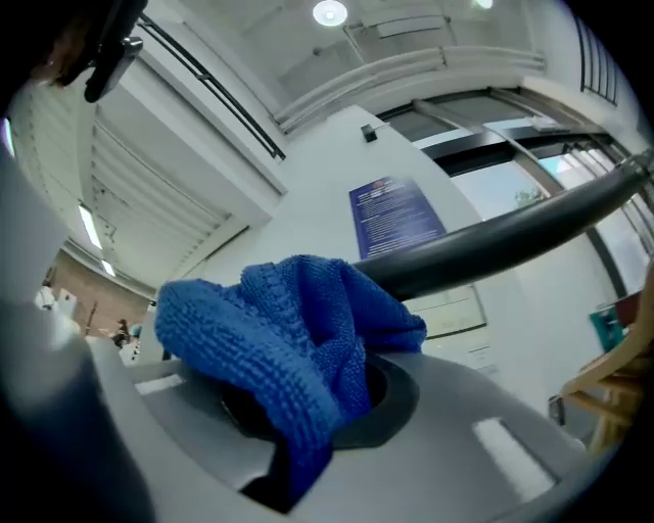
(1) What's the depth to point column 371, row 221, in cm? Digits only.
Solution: 57.6
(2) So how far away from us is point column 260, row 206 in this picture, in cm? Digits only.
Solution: 101.9
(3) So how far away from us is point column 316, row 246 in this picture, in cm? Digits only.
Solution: 68.7
